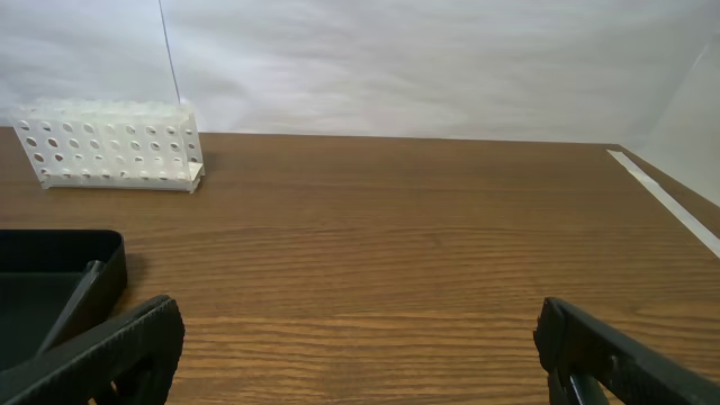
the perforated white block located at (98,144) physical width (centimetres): 10
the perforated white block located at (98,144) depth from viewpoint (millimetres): 422
